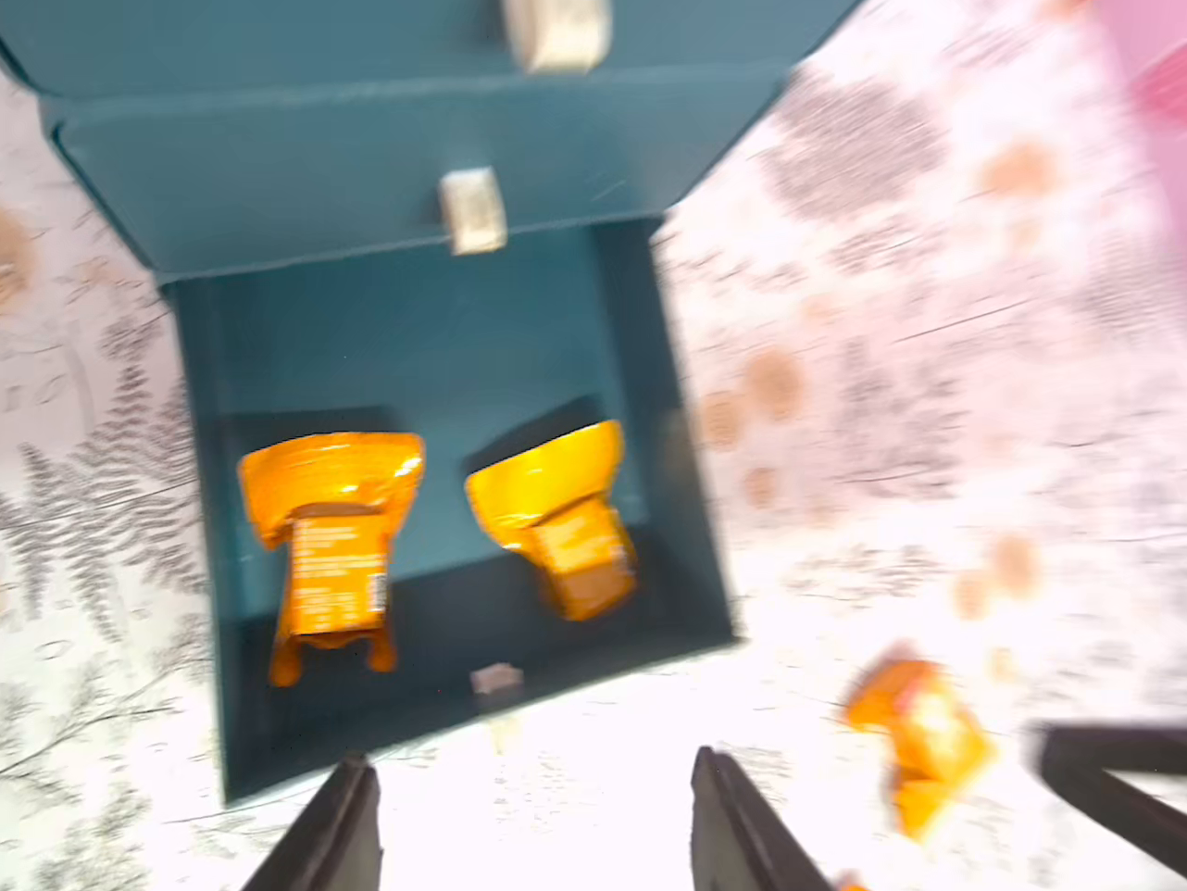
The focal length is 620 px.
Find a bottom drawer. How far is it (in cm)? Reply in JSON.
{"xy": [484, 352], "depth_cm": 28.6}
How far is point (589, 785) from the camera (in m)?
0.270
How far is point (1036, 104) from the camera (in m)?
0.445
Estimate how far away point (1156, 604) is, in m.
0.389
